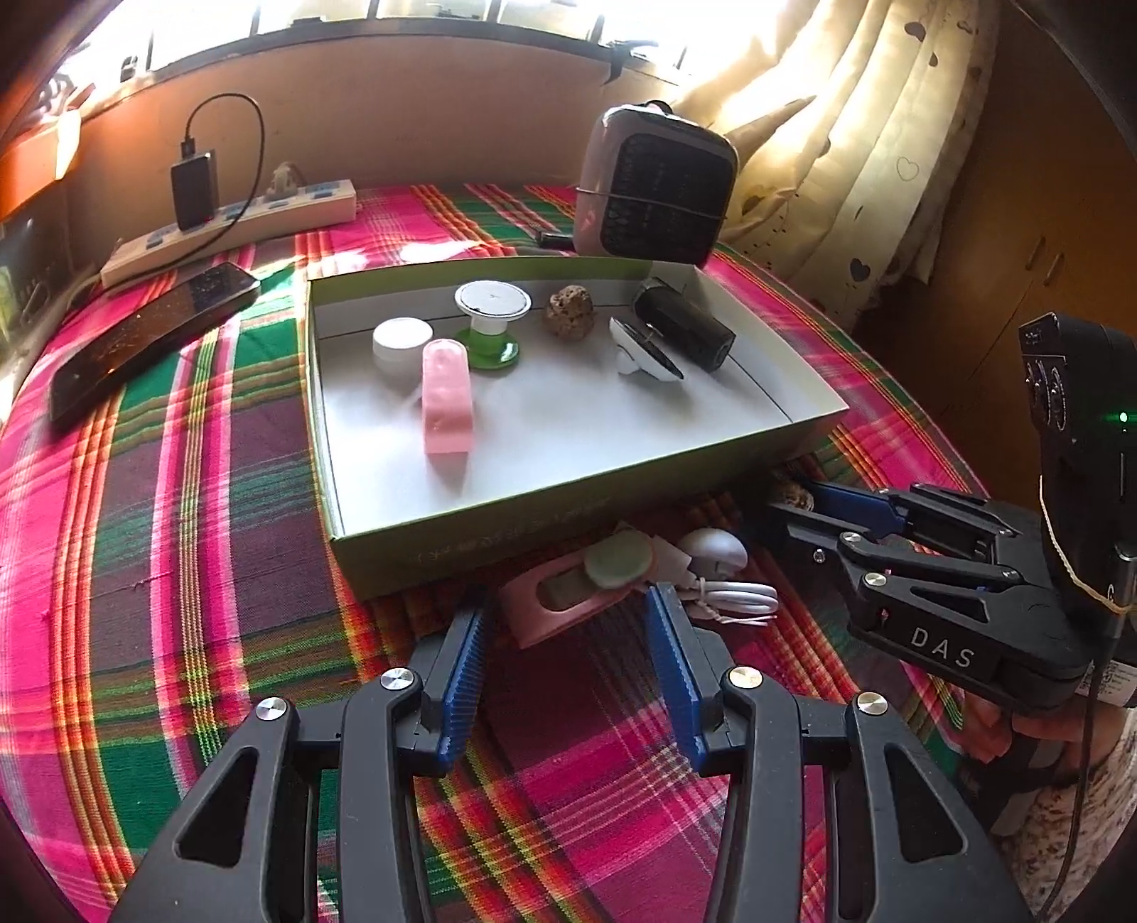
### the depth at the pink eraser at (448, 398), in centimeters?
14.7

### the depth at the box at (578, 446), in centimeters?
17.9

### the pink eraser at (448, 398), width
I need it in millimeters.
18

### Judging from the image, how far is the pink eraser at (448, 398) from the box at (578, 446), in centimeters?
5.8

